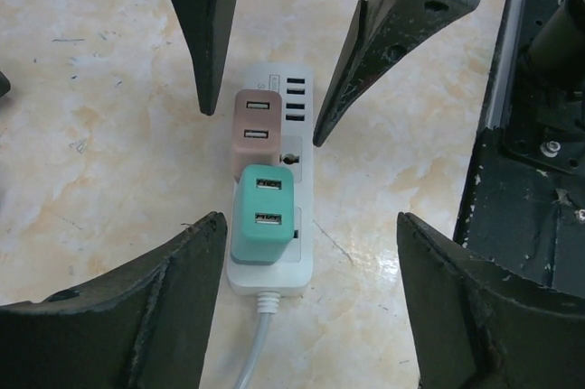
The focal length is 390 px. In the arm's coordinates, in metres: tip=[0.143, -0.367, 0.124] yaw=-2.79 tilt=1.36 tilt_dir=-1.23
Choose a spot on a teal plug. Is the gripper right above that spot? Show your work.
Teal plug: at (262, 210)
Where the gripper would land: (302, 273)
Gap right in the image ≈ -0.020 m
Gap up in the image ≈ 0.017 m
Image right, in the arm's axes = (cos(yaw), sin(yaw)) = (cos(-2.79), sin(-2.79)) = (-0.939, -0.344)
Image up, in the arm's axes = (-sin(yaw), cos(yaw)) = (0.344, -0.939)
Move = gap right * image right + gap up * image up = -0.020 * (-0.939, -0.344) + 0.017 * (0.344, -0.939) = (0.025, -0.009) m
New position = tip + move = (0.143, -0.367) + (0.025, -0.009) = (0.168, -0.376) m
Distance to move = sqrt(0.025^2 + (-0.009)^2) = 0.027 m
Lined up (within 0.02 m)? 0.027 >= 0.02, so no
